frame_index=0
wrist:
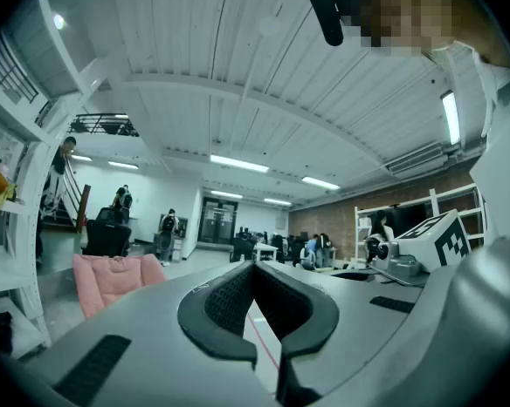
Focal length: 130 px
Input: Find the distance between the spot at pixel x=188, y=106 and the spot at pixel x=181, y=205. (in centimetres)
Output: Around 295 centimeters.
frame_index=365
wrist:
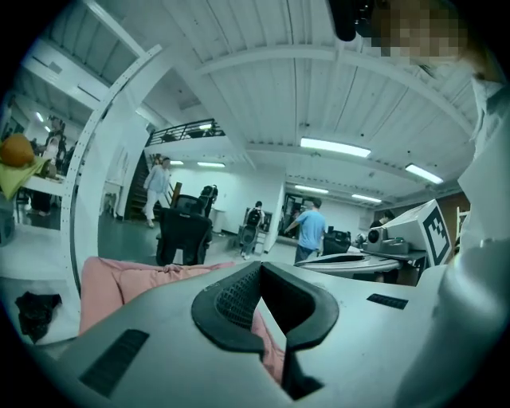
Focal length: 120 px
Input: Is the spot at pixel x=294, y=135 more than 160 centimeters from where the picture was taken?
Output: yes
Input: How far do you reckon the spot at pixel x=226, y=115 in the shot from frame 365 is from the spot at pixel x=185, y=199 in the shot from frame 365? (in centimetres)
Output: Somewhere around 169 centimeters.
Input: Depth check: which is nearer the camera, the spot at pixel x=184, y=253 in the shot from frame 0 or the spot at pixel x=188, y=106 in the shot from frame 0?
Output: The spot at pixel x=188, y=106 in the shot from frame 0 is closer to the camera.
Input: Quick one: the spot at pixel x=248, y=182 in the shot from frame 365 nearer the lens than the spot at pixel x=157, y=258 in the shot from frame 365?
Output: no
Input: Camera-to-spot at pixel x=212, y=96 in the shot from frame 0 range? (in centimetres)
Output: Its depth is about 154 centimeters.
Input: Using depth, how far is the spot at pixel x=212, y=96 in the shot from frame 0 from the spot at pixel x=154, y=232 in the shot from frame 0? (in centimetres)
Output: About 361 centimeters apart.
